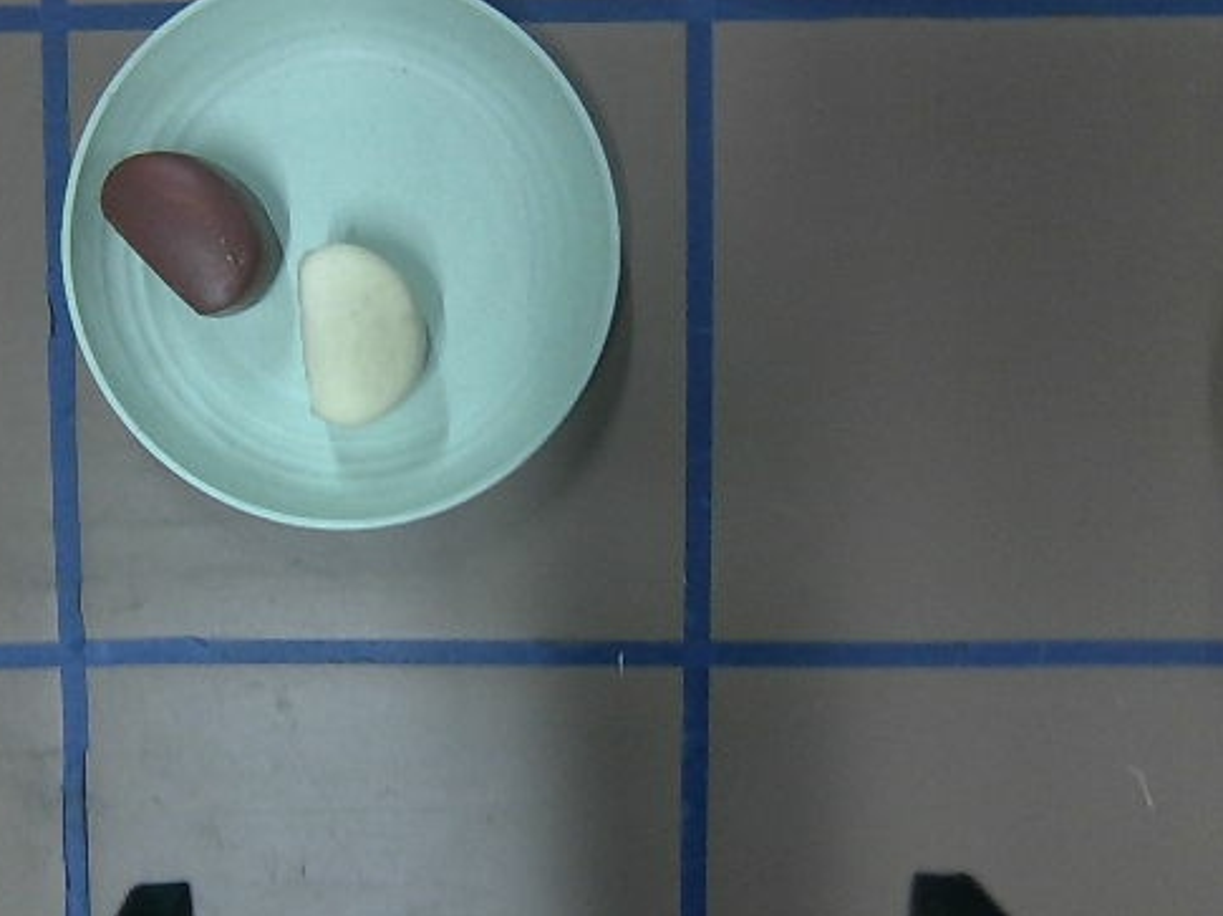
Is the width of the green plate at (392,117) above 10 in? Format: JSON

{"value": false}

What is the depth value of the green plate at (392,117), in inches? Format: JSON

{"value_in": 17.2}

